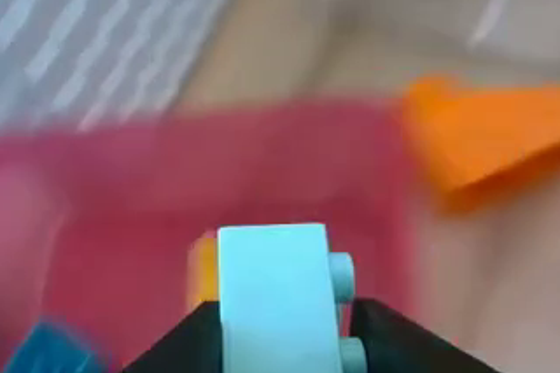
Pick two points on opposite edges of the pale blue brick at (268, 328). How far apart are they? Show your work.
Real span ≈ 1.9 cm
Opposite edges: (223, 330), (340, 325)
Span in pixels = sqrt((340 - 223)^2 + (330 - 325)^2) = 117 px
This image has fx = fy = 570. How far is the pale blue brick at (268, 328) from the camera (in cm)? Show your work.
Distance = focal length * real span / span in pixels = 570 * 1.9 / 117 = 9.3 cm
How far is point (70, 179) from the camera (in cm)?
26.8
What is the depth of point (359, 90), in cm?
28.2
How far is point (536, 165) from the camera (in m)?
0.22
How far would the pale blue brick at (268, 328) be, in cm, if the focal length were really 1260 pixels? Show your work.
Distance = focal length * real span / span in pixels = 1260 * 1.9 / 117 = 20.5 cm
